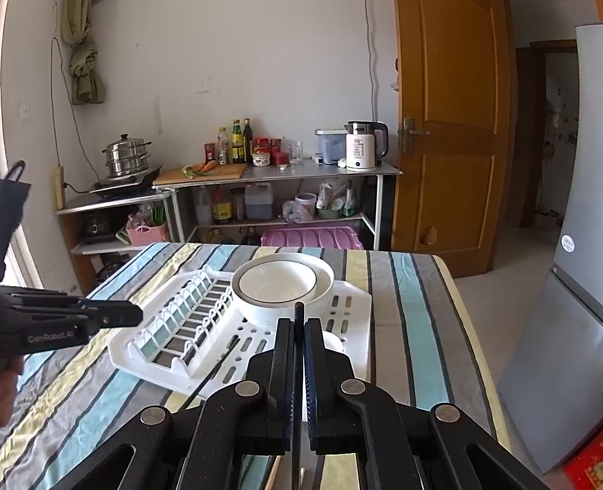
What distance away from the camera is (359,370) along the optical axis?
0.356 meters

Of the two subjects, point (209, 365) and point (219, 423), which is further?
point (209, 365)

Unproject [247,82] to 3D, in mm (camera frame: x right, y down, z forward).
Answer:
(-312, -950, 1577)

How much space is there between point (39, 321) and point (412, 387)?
0.395m

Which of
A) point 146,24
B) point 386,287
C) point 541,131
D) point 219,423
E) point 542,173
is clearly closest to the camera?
point 219,423

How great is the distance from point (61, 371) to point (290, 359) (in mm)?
485

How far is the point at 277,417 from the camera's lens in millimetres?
67

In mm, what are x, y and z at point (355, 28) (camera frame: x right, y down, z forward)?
(329, -1305, 1465)

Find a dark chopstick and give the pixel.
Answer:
[298,394]

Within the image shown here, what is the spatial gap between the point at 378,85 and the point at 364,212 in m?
0.798

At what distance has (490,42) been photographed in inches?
47.02

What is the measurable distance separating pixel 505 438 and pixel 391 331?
0.247m

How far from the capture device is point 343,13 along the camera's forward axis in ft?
4.658

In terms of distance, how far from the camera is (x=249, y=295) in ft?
1.456

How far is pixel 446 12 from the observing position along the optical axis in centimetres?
112.3

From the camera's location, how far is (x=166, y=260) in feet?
2.228

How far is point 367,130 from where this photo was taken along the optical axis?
1.329 meters

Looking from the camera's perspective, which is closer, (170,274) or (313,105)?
(170,274)
